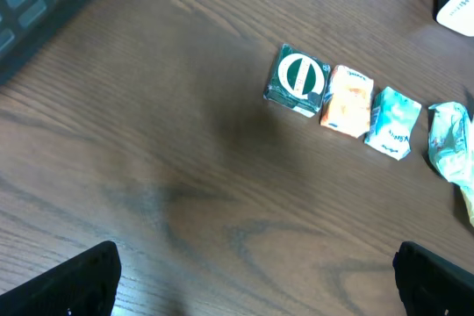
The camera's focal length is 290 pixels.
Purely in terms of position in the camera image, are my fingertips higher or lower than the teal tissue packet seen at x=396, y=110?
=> lower
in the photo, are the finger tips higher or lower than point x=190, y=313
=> higher
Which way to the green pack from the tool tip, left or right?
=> right
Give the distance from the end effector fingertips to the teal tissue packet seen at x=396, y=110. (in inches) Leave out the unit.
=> 11.9
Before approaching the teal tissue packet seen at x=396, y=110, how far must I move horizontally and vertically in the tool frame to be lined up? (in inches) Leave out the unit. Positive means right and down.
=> (6.5, 0.9)
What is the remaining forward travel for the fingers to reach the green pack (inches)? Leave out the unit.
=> 9.5
